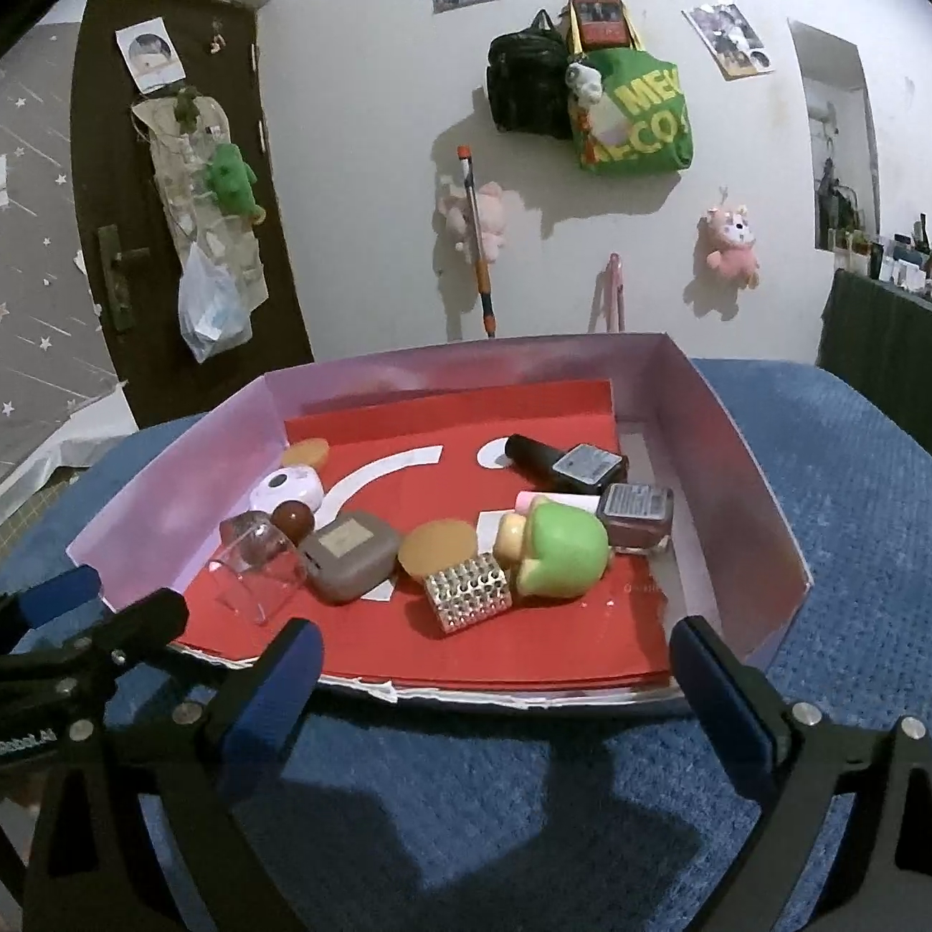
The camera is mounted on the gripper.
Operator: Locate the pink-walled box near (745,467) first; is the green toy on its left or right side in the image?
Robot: left
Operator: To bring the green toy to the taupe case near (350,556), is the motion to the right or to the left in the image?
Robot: left
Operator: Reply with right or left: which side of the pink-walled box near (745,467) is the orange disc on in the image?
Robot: left
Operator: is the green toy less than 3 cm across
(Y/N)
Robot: N.
